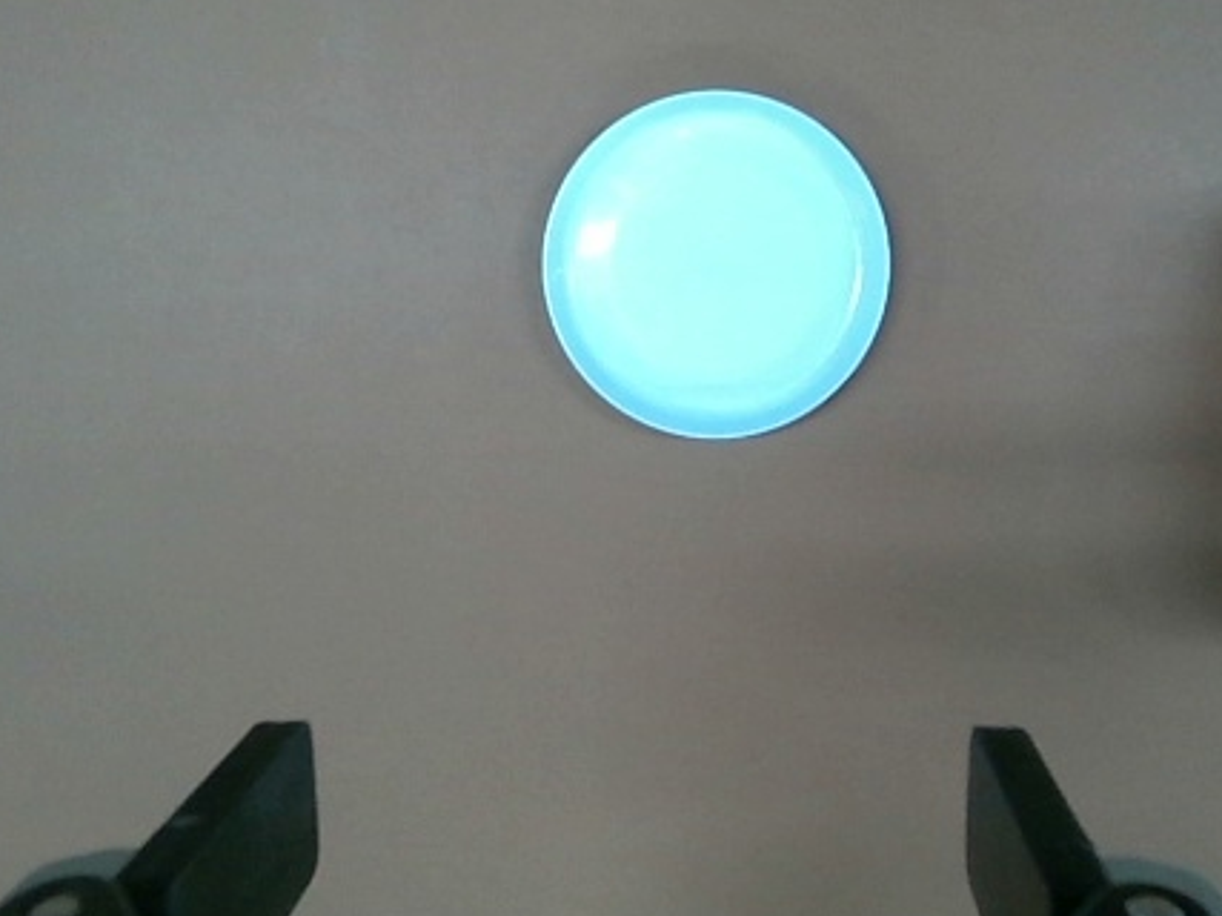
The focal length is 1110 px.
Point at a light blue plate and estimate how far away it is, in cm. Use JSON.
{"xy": [716, 250], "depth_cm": 60.7}
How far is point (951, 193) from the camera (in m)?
0.611
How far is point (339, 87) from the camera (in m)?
0.606
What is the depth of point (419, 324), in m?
0.614
